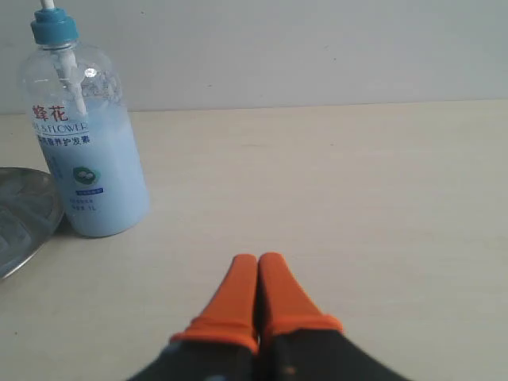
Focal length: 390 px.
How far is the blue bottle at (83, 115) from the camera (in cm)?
34.4
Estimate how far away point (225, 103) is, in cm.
69.8
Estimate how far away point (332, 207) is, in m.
0.444
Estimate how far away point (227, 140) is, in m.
0.592
